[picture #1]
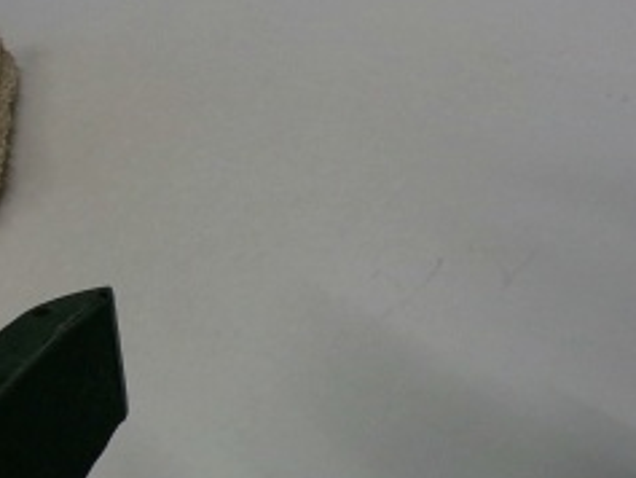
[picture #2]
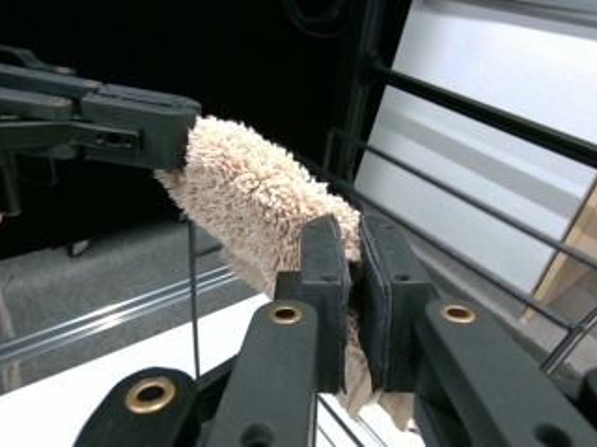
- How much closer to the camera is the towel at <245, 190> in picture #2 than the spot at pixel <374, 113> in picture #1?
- 0.07 metres
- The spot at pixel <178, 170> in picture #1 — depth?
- 0.21 metres
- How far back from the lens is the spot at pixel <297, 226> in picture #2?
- 0.12 metres
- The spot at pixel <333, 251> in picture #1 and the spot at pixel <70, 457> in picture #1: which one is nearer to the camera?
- the spot at pixel <70, 457> in picture #1
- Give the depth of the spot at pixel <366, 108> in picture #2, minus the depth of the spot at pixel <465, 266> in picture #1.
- 1.22 metres
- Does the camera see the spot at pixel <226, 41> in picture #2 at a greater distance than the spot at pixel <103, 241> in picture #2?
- no
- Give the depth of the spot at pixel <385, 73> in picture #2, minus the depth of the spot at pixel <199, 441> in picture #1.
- 1.06 metres
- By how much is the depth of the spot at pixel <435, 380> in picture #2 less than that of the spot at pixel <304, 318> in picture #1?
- 0.09 metres
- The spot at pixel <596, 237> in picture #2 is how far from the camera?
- 1.14 metres
